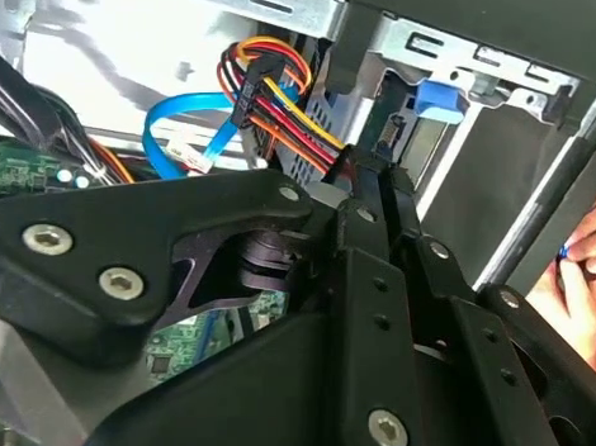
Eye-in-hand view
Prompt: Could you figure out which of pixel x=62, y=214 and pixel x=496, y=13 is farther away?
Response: Pixel x=496, y=13.

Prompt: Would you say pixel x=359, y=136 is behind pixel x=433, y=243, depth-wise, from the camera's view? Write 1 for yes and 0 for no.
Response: 1

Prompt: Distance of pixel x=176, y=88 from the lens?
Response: About 12.1 inches.

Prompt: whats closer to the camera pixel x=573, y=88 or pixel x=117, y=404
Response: Pixel x=117, y=404.

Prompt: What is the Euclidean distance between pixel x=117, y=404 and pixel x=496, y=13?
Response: About 5.4 inches.

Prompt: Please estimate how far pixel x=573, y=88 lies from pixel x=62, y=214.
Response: About 6.6 inches.

